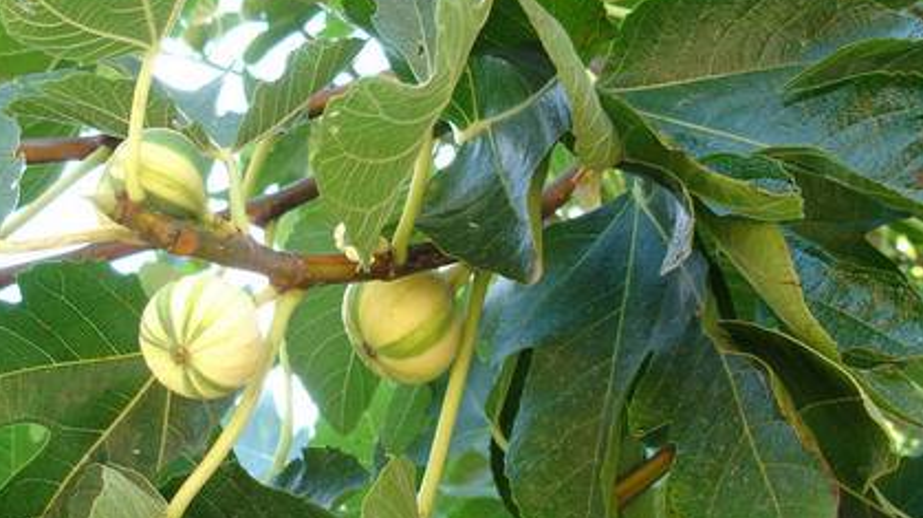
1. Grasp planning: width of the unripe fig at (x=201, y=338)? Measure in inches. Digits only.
1.5
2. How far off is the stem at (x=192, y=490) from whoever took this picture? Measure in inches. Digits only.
27.3
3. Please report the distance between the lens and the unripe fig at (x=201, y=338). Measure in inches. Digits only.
26.9
